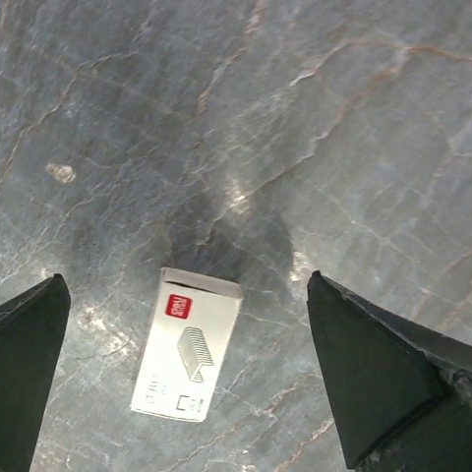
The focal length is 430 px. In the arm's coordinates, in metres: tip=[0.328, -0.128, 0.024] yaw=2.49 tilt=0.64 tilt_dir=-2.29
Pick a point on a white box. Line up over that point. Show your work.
White box: pixel (198, 304)
Where the gripper would land: (186, 282)
Offset right in the picture ≈ 0.005 m
Offset up in the picture ≈ -0.008 m
Picture right, in the arm's axes = (cos(yaw), sin(yaw)) = (cos(2.49), sin(2.49)) = (-0.795, 0.606)
Picture up, in the arm's axes = (-sin(yaw), cos(yaw)) = (-0.606, -0.795)
Move = offset right × picture right + offset up × picture up = 0.005 × (-0.795, 0.606) + (-0.008) × (-0.606, -0.795) = (0.001, 0.009) m
Target = tip + move = (0.328, -0.128) + (0.001, 0.009) = (0.329, -0.119) m
Length of the move = √(0.001² + 0.009²) = 0.009 m
Lined up to begin with (within 0.02 m)? 0.009 < 0.02, so yes
